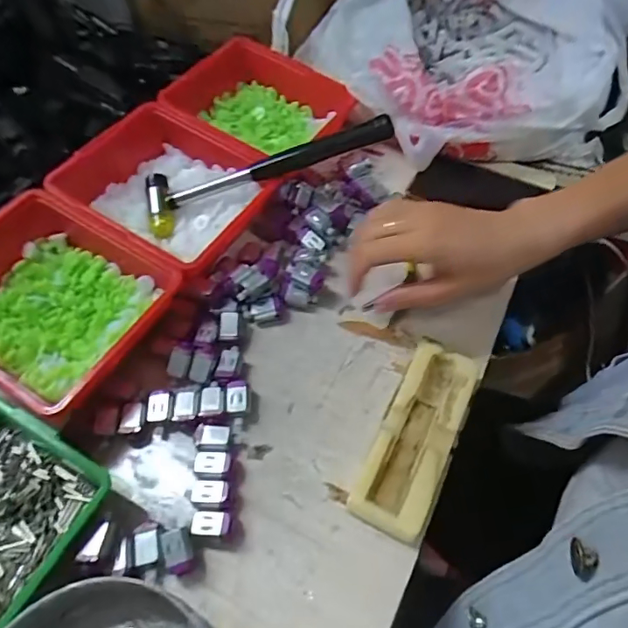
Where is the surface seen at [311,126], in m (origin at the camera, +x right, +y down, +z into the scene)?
(-0.003, -0.215, 0.561)

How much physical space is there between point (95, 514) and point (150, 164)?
0.343 m

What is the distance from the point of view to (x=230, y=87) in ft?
1.934

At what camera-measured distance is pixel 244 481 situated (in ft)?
1.141

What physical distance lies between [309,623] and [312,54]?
60.9 centimetres

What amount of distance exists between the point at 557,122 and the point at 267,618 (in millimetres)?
490

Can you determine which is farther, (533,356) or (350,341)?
(533,356)

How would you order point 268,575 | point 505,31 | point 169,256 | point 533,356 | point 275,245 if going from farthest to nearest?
point 533,356, point 505,31, point 275,245, point 169,256, point 268,575

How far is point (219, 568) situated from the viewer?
31.6cm

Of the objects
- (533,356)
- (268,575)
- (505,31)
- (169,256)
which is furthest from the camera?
(533,356)

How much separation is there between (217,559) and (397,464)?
0.437ft

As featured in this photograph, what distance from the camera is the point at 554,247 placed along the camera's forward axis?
0.355 m

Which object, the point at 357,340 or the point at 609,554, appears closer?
the point at 609,554

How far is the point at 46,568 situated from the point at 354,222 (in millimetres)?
359

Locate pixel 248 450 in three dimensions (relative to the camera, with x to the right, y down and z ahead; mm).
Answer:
(-48, 101, 361)

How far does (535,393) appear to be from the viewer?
934 mm

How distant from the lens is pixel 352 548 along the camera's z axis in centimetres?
31.9

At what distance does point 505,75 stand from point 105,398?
0.456m

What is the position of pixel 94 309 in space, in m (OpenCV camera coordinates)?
(-0.183, -0.004, 0.410)

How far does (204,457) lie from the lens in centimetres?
34.7

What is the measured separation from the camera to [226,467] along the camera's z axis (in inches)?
13.53

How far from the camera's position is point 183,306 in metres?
0.417
